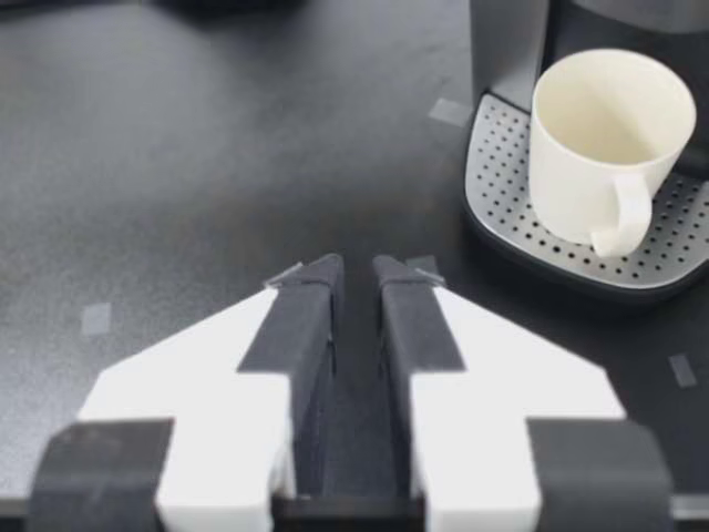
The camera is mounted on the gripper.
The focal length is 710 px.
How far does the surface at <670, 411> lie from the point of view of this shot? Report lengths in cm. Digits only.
39.6
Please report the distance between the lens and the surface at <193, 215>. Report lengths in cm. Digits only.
49.7
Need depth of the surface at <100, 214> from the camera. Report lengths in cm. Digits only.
50.6
